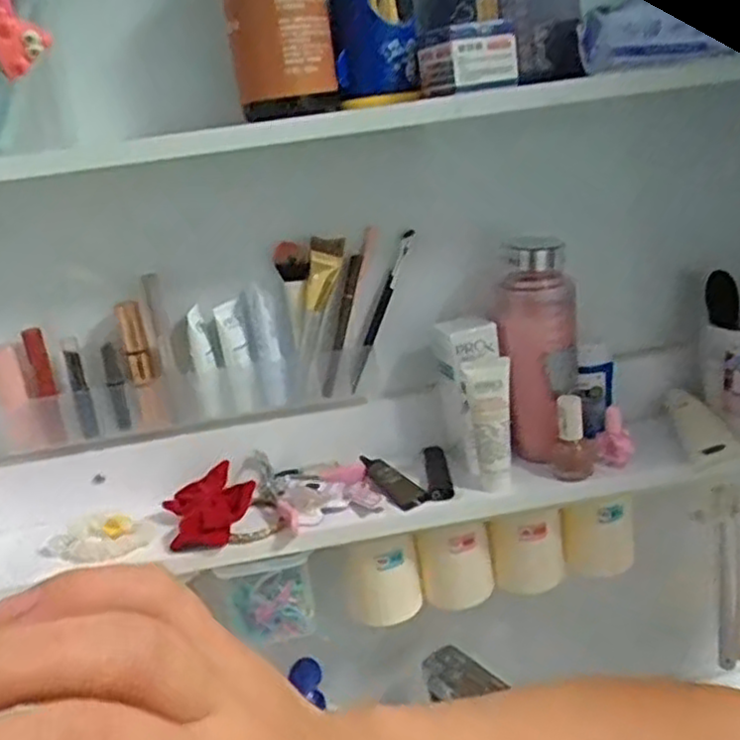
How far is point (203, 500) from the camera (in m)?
0.58
